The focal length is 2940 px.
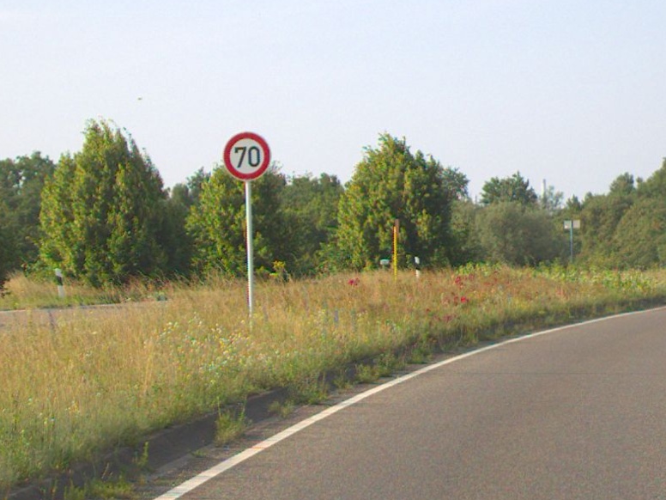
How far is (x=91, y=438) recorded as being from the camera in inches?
744

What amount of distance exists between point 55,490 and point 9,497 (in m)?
0.86

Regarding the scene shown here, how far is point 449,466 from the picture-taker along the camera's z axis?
20.9 meters

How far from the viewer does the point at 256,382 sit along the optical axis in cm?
2659

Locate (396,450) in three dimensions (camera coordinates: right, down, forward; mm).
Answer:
(487, 1515, 22343)

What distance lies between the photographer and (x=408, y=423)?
25691 millimetres

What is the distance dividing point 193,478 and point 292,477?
67 centimetres

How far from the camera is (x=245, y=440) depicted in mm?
22595

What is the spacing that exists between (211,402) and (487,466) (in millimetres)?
3771

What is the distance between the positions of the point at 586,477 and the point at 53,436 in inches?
156

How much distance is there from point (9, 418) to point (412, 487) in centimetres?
264

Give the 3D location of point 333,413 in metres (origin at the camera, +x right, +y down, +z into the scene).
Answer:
(0.00, 1.49, 27.04)

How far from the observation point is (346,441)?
918 inches

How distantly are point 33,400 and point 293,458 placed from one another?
251cm

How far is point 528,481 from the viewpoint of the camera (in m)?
19.5

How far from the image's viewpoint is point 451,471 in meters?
20.4

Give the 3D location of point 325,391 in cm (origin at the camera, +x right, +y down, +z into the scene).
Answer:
(-7, 136, 2860)

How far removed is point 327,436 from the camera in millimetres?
23780
